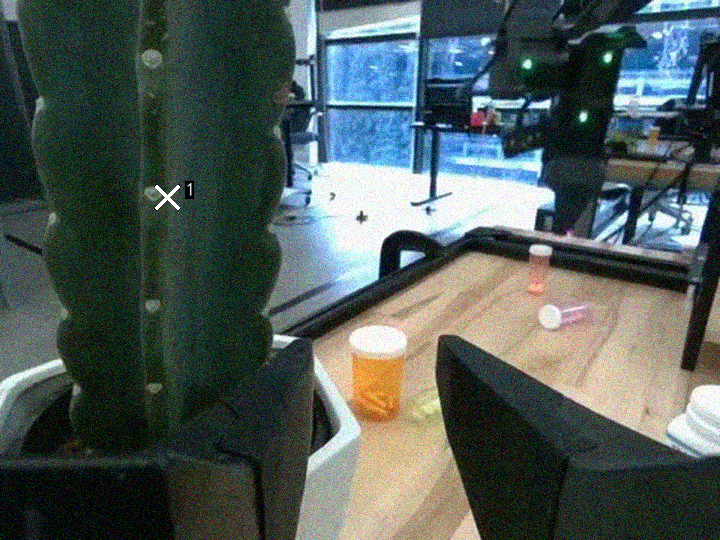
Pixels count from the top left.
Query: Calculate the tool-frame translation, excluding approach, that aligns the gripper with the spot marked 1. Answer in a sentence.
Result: Relative to where the gripper currently aims, the spot marked 1 lies 51 mm to the left and 32 mm up.
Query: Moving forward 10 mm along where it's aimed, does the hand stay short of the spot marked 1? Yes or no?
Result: yes
